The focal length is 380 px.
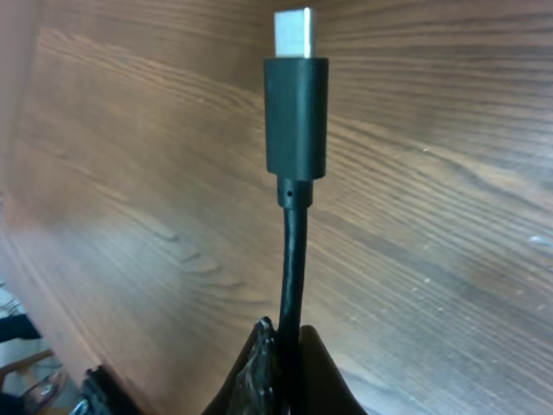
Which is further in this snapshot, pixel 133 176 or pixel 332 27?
pixel 133 176

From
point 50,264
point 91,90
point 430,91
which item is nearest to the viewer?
point 430,91

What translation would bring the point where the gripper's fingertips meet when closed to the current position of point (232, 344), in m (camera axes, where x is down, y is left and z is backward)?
(0.090, 0.045, -0.250)

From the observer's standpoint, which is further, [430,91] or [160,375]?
[160,375]

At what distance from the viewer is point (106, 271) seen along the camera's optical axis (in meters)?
0.472

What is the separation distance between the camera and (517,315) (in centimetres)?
21.2

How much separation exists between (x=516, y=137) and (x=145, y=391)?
427 millimetres

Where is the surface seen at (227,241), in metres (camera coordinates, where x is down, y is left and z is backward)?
(0.032, 0.045, -0.353)

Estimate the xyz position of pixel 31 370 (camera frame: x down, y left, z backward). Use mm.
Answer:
(848, 1270, -1999)

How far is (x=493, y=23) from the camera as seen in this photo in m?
0.226

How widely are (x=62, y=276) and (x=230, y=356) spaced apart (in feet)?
1.067

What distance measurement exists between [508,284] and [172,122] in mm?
345

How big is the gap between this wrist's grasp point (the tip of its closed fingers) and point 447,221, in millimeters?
180

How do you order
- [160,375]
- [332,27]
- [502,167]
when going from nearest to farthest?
[502,167] < [332,27] < [160,375]

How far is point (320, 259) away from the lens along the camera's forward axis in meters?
0.293

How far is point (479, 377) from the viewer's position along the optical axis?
0.730 ft

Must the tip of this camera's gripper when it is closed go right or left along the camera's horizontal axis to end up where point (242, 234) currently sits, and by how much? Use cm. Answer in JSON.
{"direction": "left", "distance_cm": 3.5}

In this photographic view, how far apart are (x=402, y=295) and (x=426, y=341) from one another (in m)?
0.033

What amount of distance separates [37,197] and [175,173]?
1.082 feet

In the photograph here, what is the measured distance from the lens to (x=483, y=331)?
0.223 meters

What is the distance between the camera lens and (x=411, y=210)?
0.252m

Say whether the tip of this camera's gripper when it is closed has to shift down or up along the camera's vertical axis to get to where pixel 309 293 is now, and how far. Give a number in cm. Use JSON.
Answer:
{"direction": "down", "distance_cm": 3.4}

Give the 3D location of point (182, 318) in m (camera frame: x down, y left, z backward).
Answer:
(0.113, 0.095, -0.386)

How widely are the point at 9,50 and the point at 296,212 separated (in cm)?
72.4

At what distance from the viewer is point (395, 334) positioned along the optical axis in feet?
0.836

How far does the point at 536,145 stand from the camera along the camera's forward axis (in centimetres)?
21.0

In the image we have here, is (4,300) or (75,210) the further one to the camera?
(4,300)
